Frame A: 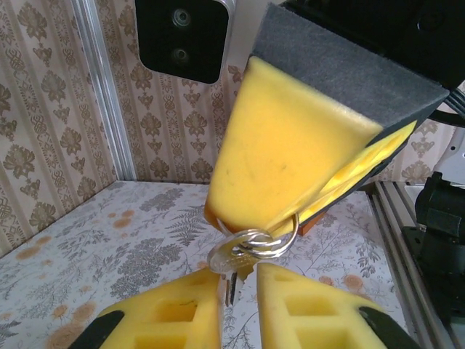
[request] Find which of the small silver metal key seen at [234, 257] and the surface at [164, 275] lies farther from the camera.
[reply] surface at [164, 275]
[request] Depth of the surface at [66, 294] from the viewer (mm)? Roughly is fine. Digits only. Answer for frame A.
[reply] 449
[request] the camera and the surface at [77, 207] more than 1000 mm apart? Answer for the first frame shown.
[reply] Nope.
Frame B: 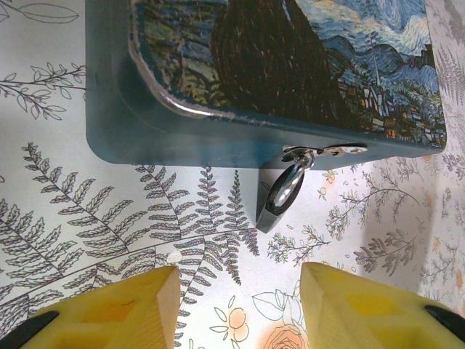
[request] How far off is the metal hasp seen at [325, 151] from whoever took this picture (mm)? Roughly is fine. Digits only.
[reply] 115
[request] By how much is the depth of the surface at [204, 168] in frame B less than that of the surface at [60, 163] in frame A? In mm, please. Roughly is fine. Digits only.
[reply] 542
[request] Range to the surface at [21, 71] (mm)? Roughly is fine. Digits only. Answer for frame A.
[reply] 593
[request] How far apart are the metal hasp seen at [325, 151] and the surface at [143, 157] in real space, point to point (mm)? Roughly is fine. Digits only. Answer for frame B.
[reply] 74
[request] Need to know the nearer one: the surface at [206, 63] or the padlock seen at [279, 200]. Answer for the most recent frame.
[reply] surface at [206, 63]
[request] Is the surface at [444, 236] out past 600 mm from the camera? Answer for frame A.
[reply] Nope.
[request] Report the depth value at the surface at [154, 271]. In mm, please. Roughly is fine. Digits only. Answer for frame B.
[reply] 86
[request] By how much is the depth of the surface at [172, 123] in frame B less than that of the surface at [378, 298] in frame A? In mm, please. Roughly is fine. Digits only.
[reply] 323
